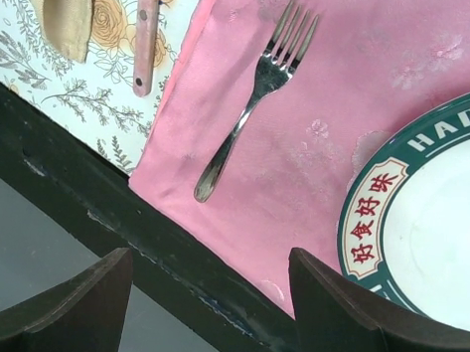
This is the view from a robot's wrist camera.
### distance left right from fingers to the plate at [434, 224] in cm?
13.3 right

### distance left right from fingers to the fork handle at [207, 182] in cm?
0.4 left

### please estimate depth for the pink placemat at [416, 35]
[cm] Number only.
19.0

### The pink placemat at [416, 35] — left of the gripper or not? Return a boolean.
false

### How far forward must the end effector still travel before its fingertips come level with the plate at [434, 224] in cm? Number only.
6.0

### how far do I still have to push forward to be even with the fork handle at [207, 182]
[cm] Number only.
12.7

